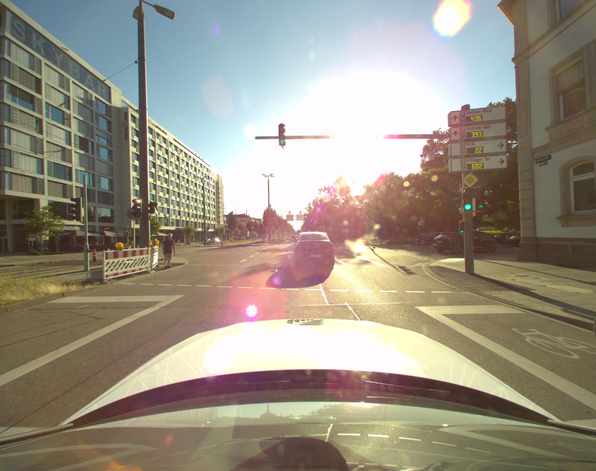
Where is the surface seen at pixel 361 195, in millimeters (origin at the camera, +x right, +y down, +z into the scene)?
(15633, -10110, 59251)

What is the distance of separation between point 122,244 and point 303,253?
155 ft

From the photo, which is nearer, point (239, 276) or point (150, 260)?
point (239, 276)

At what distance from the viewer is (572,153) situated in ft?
27.4

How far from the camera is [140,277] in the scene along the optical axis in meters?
8.63

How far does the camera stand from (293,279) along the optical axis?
8.00 meters

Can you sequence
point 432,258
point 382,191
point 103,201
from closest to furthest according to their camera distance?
point 432,258
point 103,201
point 382,191

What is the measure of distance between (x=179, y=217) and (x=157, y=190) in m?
11.9

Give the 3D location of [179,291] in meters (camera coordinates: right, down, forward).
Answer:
(-3.51, 1.62, 6.36)

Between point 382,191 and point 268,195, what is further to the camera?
point 382,191

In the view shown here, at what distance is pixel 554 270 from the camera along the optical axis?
7.75m

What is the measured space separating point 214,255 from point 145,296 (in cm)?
1253

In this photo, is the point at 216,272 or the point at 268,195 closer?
the point at 216,272

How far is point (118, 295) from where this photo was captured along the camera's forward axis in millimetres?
5988

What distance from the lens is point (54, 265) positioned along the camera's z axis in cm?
1385

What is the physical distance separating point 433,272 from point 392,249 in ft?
40.3

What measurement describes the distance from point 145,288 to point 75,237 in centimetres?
4392

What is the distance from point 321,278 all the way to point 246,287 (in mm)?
2725

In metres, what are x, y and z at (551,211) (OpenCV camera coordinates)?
(10.22, -0.93, 9.13)

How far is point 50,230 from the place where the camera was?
32744 mm

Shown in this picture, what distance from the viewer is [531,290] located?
18.5 ft

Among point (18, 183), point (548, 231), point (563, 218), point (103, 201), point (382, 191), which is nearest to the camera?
point (563, 218)

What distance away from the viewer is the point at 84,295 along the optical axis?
19.9 feet
